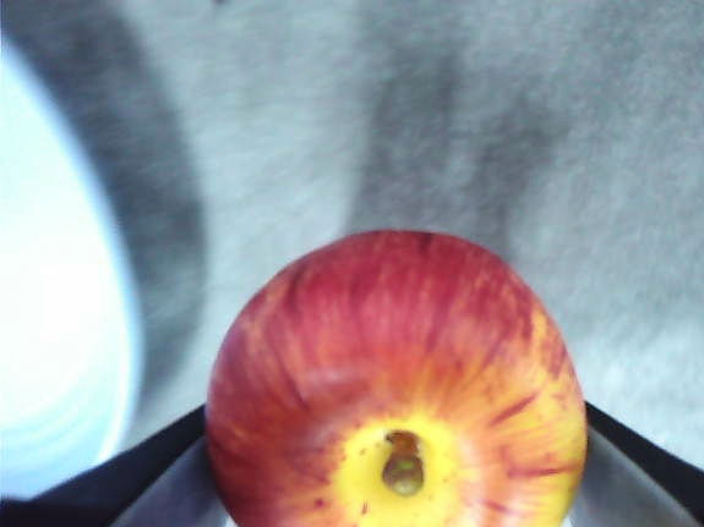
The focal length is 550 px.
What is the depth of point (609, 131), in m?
0.131
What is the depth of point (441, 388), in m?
0.081
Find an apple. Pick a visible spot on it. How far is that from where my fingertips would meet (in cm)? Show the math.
Where the fingertips would meet: pixel (400, 398), depth ~ 13.4 cm
Apple: pixel (398, 405), depth ~ 8.1 cm
Forward = object depth - fingertip depth = 8.1 - 13.4 = -5.3 cm
Right of the fingertips ~ 0.0 cm
Down from the fingertips ~ -0.9 cm
Straight-line distance = sqrt(forward**2 + right**2 + down**2) = sqrt((-5.3)**2 + 0.0**2 + (-0.9)**2) = 5.4 cm
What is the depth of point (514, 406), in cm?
8.3
